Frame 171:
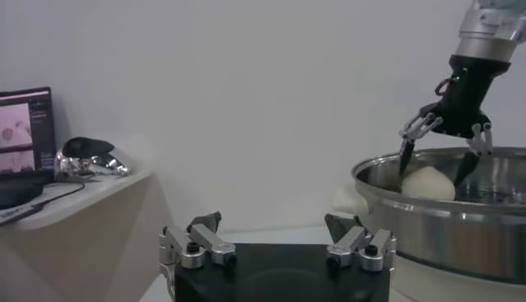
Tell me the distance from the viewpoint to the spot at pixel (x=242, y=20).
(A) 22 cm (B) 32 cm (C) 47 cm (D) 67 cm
D

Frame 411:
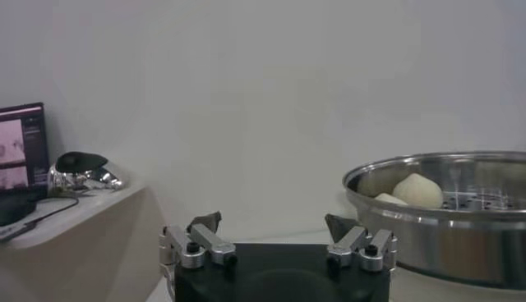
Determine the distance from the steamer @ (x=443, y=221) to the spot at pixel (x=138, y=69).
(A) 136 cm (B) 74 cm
B

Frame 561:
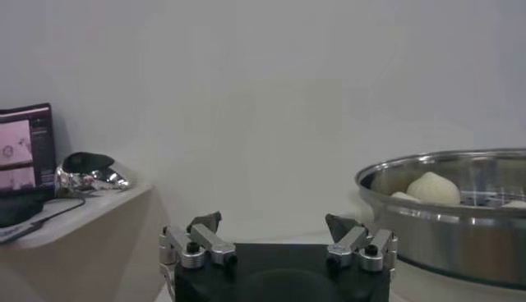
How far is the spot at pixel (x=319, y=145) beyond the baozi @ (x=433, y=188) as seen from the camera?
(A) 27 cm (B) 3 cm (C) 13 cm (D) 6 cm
A

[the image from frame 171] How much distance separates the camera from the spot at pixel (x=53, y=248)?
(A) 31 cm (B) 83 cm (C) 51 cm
B

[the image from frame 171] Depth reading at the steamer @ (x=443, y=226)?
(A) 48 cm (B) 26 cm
B

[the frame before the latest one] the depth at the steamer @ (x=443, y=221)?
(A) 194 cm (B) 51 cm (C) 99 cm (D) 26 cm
D

